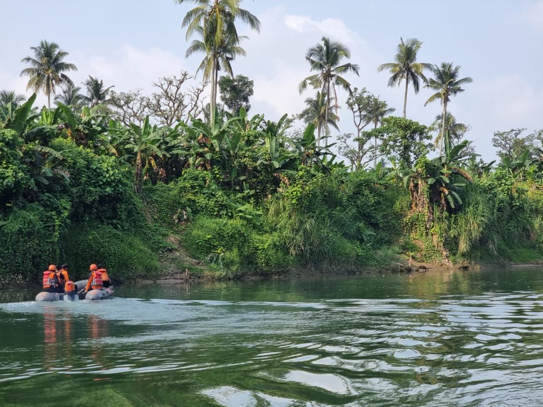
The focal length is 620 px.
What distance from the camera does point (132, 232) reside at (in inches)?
984

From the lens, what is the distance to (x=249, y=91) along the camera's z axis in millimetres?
45417

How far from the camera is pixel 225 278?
81.0 feet

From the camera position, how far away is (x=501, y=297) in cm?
1625

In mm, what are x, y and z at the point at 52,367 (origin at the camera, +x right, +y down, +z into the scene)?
(-2852, 2139, 8018)

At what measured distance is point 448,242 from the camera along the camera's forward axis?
106ft

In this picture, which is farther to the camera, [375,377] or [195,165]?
[195,165]

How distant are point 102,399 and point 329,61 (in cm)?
4392

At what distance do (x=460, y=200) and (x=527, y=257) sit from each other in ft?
24.3

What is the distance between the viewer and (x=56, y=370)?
784 centimetres

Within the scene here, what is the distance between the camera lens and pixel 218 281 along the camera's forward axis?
24.1 meters

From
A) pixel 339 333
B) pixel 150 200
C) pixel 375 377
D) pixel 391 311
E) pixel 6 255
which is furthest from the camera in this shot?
pixel 150 200

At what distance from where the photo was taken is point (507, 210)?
115 ft

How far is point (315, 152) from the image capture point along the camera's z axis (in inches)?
1215

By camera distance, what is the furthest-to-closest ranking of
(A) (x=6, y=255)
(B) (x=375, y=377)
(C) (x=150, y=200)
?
(C) (x=150, y=200), (A) (x=6, y=255), (B) (x=375, y=377)

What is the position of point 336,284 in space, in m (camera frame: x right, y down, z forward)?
(2.35, 2.94, 22.59)

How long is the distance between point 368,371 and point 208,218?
19523 mm

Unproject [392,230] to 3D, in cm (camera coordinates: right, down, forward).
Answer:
(641, 145, 3301)

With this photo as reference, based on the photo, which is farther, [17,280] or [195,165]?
[195,165]

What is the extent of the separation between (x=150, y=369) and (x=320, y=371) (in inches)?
83.7

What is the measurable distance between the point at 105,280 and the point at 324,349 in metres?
9.65

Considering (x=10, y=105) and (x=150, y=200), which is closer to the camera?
(x=10, y=105)

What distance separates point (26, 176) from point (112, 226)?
5417 mm
